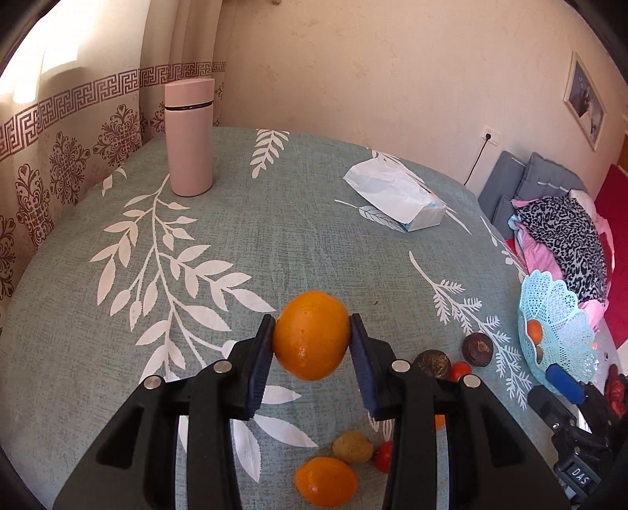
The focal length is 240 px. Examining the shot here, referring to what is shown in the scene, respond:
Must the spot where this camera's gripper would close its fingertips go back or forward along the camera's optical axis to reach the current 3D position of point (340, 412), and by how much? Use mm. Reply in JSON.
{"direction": "forward", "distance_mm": 29}

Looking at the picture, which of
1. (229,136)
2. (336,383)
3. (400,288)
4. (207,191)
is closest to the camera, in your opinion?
(336,383)

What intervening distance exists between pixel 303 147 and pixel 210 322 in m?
0.363

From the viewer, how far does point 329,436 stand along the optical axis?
145 millimetres

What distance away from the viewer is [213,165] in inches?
14.27

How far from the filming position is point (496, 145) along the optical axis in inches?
43.58

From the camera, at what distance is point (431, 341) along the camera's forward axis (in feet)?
0.718

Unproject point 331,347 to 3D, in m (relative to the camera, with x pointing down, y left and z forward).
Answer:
(0.039, -0.009, 0.101)

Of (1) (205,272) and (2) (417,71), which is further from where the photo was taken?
(2) (417,71)

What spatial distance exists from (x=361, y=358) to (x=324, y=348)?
19 mm

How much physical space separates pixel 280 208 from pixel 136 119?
39.8cm

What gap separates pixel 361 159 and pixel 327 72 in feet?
2.543

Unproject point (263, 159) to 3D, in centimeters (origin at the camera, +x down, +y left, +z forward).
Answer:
(-17.1, 8.3, 38.9)

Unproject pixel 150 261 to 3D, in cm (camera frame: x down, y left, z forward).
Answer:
(0.3, 16.7, 21.2)

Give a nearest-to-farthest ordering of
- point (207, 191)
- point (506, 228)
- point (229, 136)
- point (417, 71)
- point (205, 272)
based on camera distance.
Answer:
point (205, 272) → point (207, 191) → point (229, 136) → point (417, 71) → point (506, 228)

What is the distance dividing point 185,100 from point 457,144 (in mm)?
1458

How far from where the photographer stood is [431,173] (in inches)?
19.59

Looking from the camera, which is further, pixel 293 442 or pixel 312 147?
pixel 312 147

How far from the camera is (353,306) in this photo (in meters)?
0.234

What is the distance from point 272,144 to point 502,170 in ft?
5.235

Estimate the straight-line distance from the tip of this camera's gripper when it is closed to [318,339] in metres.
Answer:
0.030

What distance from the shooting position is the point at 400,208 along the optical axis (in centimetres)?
31.2

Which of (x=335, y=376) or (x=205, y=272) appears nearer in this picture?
(x=335, y=376)

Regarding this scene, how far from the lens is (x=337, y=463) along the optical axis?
11.4 cm

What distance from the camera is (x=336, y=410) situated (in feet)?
0.526

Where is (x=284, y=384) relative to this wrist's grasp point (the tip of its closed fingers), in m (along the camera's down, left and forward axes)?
(0.062, 0.021, 0.038)

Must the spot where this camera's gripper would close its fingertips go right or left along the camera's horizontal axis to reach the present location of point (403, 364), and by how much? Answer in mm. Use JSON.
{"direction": "right", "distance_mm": 32}
